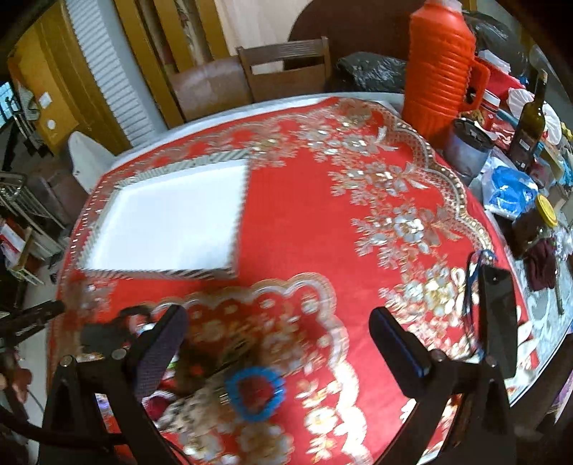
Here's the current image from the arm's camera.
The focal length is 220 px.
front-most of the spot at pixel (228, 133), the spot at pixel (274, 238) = The spot at pixel (274, 238).
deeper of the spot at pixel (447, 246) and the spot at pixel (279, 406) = The spot at pixel (447, 246).
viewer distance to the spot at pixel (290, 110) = 49.8 centimetres.
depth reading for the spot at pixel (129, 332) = 24.4 centimetres.
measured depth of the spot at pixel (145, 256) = 30.9 centimetres.
